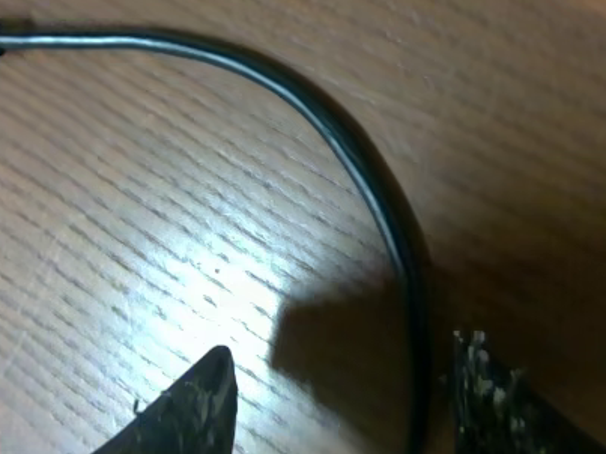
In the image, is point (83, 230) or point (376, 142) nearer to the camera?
point (376, 142)

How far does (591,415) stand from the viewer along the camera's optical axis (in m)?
0.09

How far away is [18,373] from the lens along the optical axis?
0.433 feet

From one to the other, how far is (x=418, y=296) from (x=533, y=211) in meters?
0.03

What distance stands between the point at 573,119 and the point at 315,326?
6.5cm

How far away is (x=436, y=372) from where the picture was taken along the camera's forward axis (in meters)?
0.10

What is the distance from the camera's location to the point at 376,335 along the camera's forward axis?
0.10m

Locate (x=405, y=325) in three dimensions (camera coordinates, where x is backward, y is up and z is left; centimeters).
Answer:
(-9.9, -2.0, -2.1)

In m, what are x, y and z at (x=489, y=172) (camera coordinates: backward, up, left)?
(-0.090, 0.010, -0.035)

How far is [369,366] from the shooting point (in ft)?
0.34

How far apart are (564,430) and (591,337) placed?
35 mm

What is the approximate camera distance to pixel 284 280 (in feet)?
0.35

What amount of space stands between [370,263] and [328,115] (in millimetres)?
31

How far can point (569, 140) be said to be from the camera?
3.36 inches

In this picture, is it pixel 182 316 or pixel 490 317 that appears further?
pixel 182 316

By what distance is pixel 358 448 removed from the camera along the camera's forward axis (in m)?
0.11

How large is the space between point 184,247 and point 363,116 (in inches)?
1.95

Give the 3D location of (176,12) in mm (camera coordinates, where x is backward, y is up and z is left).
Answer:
(-105, 46, 27)

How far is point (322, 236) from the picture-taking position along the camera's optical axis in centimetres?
10.2

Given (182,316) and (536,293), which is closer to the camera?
(536,293)

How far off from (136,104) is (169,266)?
0.122 ft
